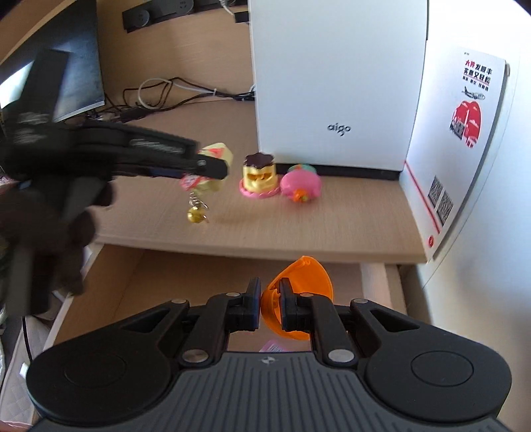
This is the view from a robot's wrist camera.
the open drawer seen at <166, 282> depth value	37.2 cm
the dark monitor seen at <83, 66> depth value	50.7 cm
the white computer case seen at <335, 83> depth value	27.0 cm
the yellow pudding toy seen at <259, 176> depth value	33.1 cm
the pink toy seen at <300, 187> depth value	30.7 cm
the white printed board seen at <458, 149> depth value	17.9 cm
